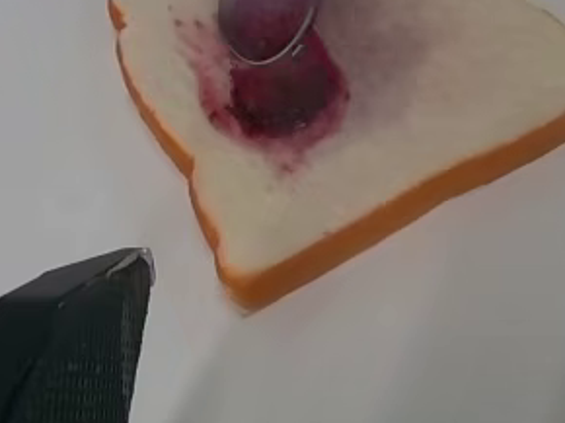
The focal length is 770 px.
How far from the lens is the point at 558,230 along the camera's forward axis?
16.9 centimetres

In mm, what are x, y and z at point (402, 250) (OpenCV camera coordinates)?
(27, 9, 175)

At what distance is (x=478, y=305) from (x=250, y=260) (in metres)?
0.050

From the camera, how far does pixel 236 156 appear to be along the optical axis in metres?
0.185

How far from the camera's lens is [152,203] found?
19.7 cm

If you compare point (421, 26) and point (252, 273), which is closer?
point (252, 273)

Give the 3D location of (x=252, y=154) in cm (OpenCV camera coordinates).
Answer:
(-0.7, -1.3, 18.4)

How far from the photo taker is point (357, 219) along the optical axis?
16.9 centimetres

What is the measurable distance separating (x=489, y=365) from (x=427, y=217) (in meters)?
0.039

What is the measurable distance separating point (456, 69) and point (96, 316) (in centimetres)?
12.9

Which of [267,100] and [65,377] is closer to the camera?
[65,377]

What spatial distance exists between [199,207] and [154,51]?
54mm

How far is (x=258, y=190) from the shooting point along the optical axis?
178 mm

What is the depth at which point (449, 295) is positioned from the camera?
0.166m

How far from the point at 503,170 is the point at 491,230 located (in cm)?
1.6

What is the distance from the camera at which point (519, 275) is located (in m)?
0.165

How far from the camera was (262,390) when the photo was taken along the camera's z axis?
16.2 cm

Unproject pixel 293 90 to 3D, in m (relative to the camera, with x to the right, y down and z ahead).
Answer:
(0.003, -0.030, 0.193)

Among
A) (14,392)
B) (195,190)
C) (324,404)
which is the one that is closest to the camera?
(14,392)

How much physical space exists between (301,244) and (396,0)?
0.078 metres

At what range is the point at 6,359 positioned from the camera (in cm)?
7.2

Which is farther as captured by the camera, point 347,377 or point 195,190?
point 195,190

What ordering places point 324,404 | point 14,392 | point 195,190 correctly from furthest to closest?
point 195,190 > point 324,404 > point 14,392
